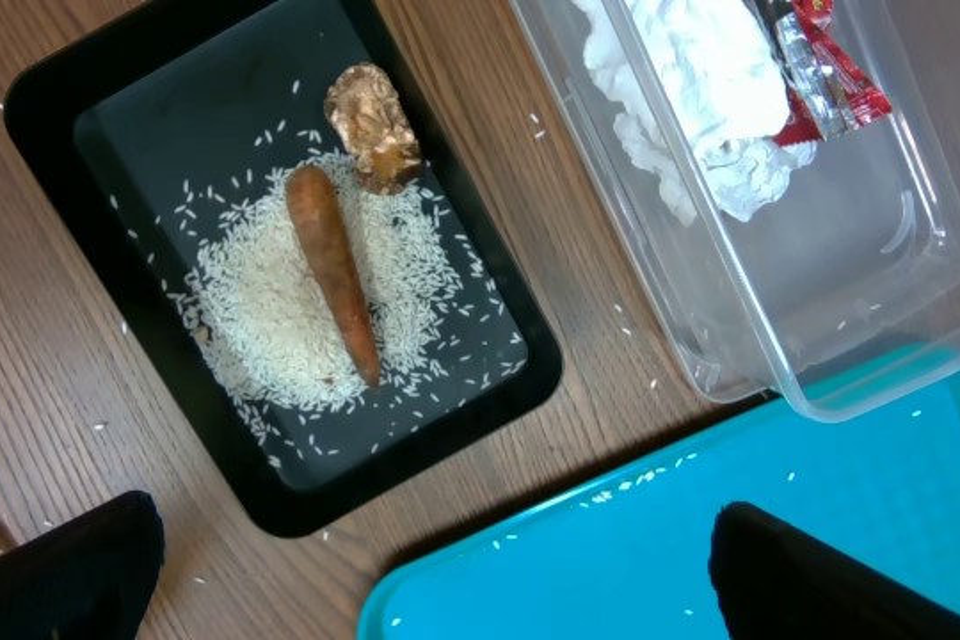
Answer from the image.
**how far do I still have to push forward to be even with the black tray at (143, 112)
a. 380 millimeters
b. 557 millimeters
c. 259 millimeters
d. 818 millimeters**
c

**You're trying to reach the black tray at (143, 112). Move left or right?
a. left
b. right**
a

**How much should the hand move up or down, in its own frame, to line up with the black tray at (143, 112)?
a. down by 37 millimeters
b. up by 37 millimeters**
b

